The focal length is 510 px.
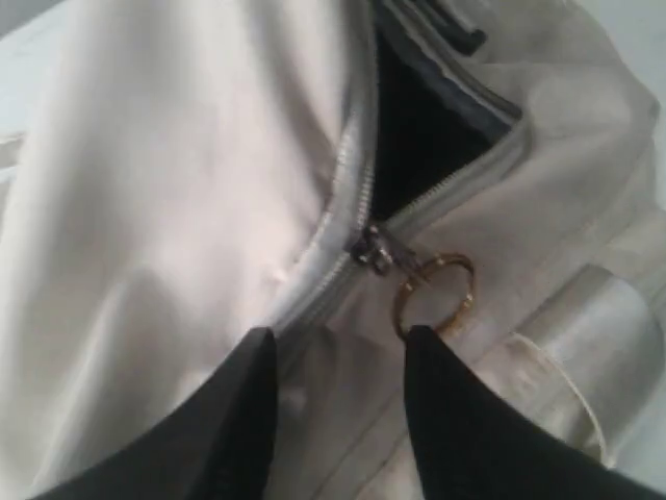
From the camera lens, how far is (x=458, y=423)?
78 millimetres

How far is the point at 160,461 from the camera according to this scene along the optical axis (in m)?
0.068

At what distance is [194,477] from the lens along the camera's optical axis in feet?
0.208

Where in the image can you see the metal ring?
(470, 288)

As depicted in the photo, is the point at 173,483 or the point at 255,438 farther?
the point at 255,438

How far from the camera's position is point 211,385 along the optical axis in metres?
0.090

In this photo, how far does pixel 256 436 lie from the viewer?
9.6cm

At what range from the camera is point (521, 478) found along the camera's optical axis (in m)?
0.063

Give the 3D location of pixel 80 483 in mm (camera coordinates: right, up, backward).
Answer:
(-31, -31, -63)

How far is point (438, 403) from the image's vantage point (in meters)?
0.088

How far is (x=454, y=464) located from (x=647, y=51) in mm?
437

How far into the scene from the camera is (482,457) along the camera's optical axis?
0.068 meters

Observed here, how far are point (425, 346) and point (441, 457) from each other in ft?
0.073

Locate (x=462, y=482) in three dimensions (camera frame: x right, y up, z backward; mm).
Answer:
(19, -36, -73)

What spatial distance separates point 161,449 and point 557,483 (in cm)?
5.1
